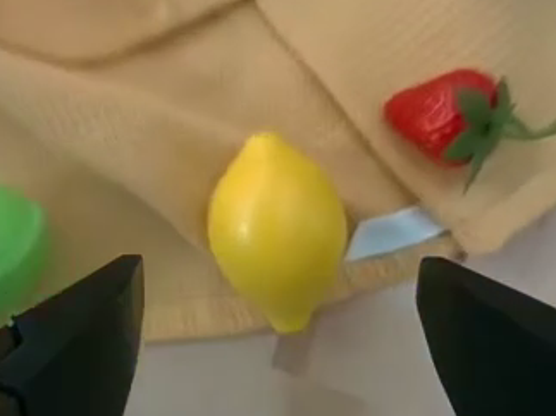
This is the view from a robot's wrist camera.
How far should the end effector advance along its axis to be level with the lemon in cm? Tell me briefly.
About 5.5 centimeters.

